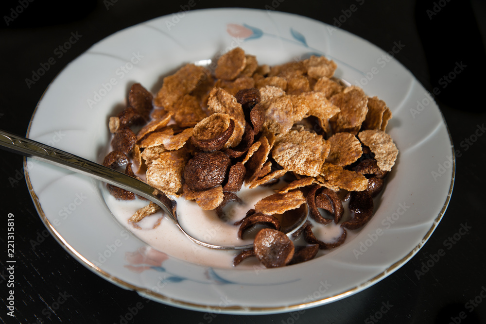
**Depth to the cereal flake pile, please.
A. 13 cm
B. 7 cm
C. 26 cm
D. 3 cm**
C.

**The cereal flake pile, length end to end?
A. 34 cm
B. 15 cm
C. 51 cm
D. 22 cm**
B.

